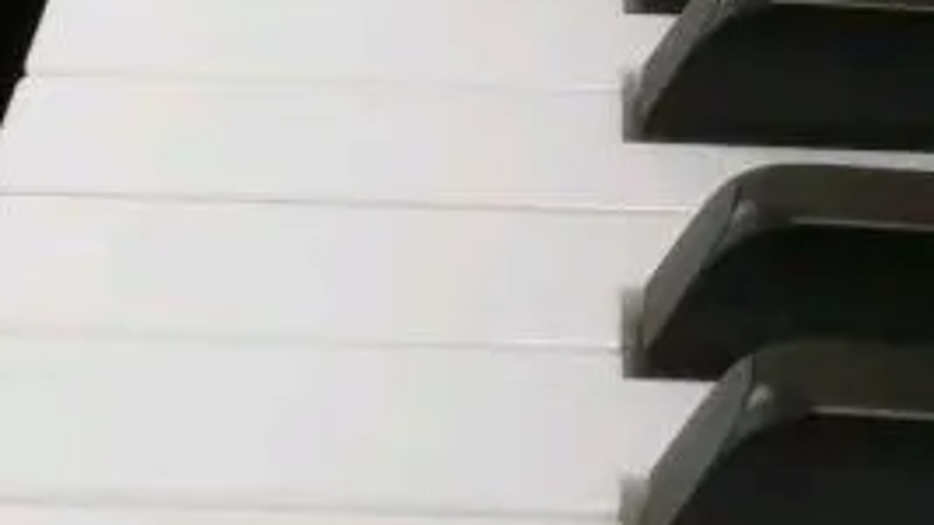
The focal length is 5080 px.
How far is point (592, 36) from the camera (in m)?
0.486
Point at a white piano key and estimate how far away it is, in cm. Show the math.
Pixel: (344, 29)
Edges: (43, 22), (659, 29)
Size in the image = √((659 − 43)² + (29 − 22)²) = 616 px
Actual size ≈ 5.9 cm
Distance from the camera = focal length × actual size ÷ size in the image = 5080 × 5.9 ÷ 616 = 48.7 cm
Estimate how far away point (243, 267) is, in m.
0.452
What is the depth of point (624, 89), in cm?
47.8
